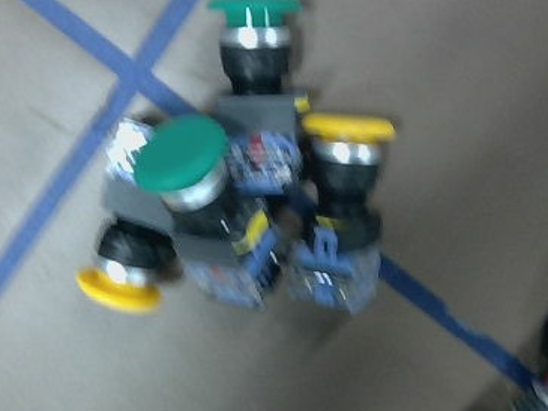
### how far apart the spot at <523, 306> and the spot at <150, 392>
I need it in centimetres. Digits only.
18.5

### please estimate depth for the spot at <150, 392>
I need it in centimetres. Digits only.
34.5

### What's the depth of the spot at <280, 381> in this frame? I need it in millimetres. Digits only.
340

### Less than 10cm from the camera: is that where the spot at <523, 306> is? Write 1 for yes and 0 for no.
0

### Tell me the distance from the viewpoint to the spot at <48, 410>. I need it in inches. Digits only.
13.7

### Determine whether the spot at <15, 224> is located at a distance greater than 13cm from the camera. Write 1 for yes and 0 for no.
1

